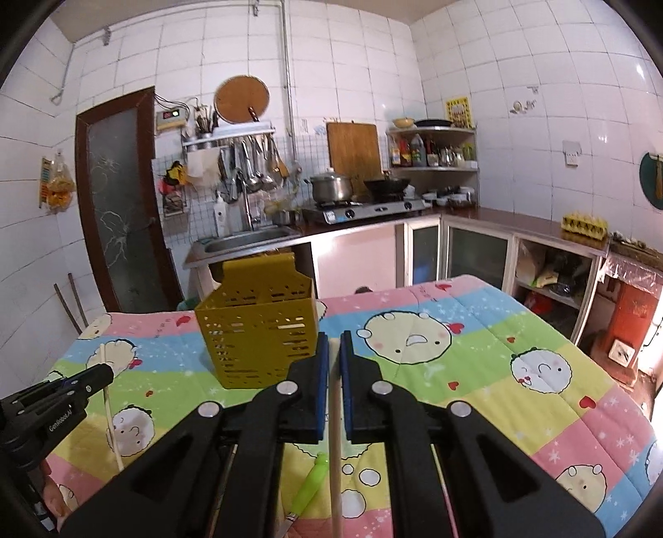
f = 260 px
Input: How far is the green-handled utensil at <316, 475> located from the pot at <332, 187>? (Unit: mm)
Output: The distance is about 1354 mm.
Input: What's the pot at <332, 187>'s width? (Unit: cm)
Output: Close to 23.5 cm.
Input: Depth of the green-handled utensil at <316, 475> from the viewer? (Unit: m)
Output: 0.187 m, roughly.
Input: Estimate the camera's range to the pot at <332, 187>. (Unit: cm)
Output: The camera is 136.8 cm from the pot at <332, 187>.
